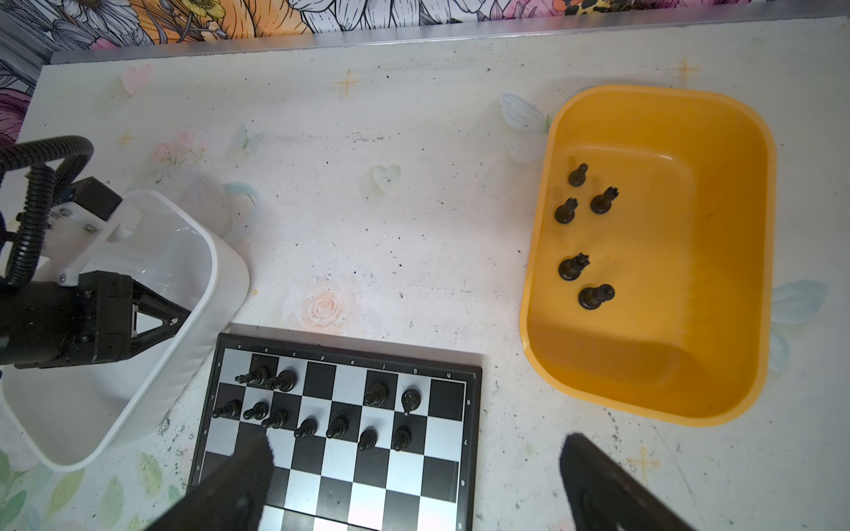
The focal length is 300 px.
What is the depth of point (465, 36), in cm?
37.2
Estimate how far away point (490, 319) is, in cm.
29.9
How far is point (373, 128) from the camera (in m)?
0.36
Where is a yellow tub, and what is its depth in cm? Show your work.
Pixel: (717, 275)
Endpoints: (636, 414), (667, 89)
Apparent size = √((667 - 636)² + (414 - 89)²) = 326 px
Actual size ≈ 24.6 cm
Depth = focal length · actual size / apparent size = 300 · 24.6 / 326 = 22.6 cm
